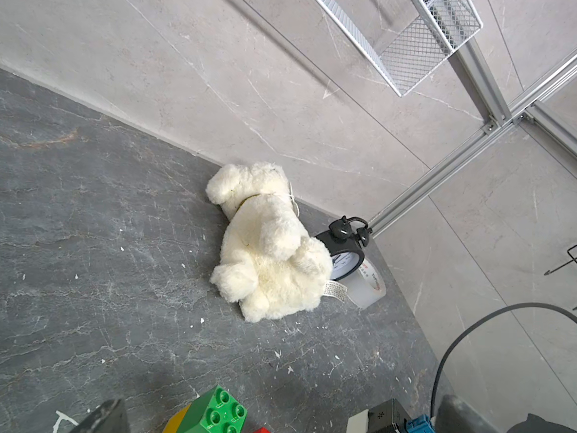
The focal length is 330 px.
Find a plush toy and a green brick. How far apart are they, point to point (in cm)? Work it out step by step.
Plush toy: at (274, 269), depth ~ 41.8 cm
Green brick: at (212, 423), depth ~ 22.9 cm
Difference across the image ~ 9.2 cm
Depth difference = 41.8 - 22.9 = 18.9 cm
Straight-line distance = sqrt(difference across the image**2 + depth difference**2) = sqrt(9.2**2 + 18.9**2) = 21.0 cm
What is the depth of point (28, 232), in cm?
30.3
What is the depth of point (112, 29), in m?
0.429
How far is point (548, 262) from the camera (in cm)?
71.0
